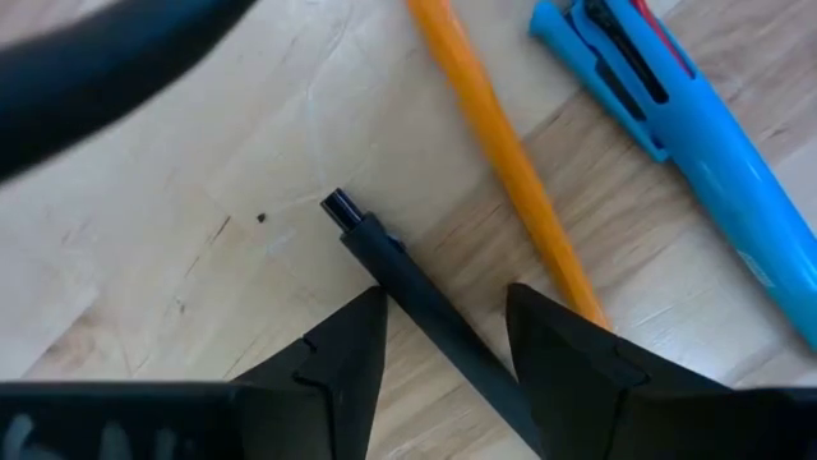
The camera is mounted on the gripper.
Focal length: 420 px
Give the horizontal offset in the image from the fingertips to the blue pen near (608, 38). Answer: right 2.9 cm
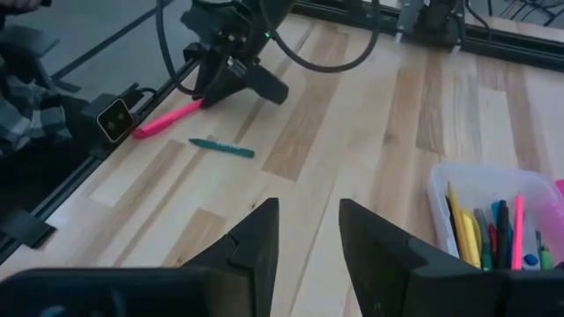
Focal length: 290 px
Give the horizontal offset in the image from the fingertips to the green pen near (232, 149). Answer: left 7.5 cm
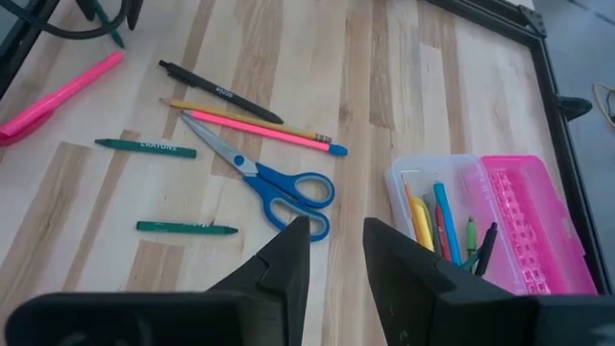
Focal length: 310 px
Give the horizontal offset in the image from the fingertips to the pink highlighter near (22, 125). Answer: left 25.3 cm
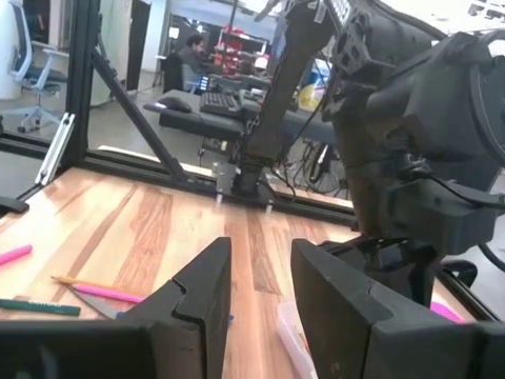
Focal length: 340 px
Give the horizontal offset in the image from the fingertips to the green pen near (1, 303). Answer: left 23.8 cm
